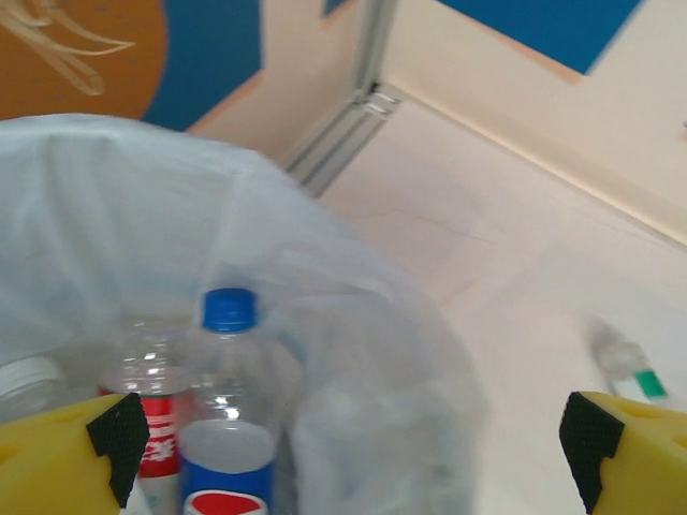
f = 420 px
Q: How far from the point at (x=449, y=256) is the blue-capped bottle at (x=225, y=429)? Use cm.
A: Approx. 33.7 centimeters.
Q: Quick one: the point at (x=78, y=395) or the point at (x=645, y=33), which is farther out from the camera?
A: The point at (x=645, y=33).
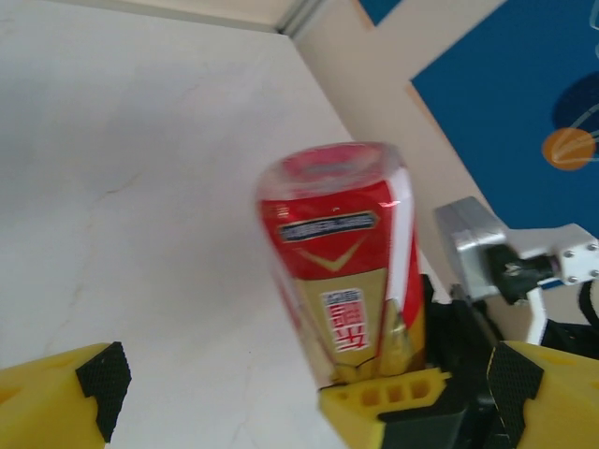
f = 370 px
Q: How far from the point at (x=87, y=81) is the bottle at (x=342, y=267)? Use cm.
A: Approx. 36.8 centimeters.
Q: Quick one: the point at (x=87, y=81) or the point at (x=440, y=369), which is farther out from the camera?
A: The point at (x=87, y=81).
